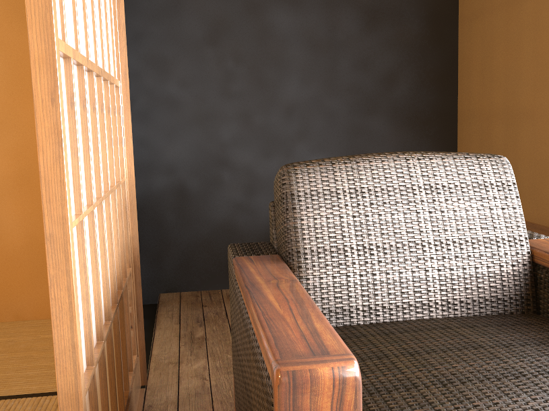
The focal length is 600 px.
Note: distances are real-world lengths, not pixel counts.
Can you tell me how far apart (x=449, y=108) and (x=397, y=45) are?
1.43 ft

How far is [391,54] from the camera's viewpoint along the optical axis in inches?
123

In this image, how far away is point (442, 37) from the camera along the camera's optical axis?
3.14m

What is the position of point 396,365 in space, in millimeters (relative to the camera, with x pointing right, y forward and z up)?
(225, 1117, -296)

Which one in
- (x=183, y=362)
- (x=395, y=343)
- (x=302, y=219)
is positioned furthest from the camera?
(x=183, y=362)

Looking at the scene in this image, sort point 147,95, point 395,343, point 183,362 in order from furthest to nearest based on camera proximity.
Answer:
point 147,95 > point 183,362 > point 395,343

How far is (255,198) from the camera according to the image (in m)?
3.10

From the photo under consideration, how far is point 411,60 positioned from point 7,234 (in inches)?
85.3

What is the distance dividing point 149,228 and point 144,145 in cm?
42

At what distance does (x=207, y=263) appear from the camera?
3.11 meters

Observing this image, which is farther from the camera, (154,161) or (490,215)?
(154,161)

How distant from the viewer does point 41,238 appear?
267 centimetres

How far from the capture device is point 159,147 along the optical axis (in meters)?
3.00

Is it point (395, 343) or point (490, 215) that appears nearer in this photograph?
point (395, 343)

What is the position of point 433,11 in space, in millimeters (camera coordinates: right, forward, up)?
(820, 3116, 1003)

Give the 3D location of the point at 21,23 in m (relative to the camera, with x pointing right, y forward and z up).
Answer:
(-1.10, 2.54, 0.79)

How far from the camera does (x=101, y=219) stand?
4.43ft

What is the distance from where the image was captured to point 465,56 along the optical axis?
10.1ft

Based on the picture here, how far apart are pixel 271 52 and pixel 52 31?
2.22m

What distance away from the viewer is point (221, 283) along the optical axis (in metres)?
3.14

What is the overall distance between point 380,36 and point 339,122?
1.58 ft

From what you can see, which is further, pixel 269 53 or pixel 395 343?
pixel 269 53

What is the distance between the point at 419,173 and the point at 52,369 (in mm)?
1490
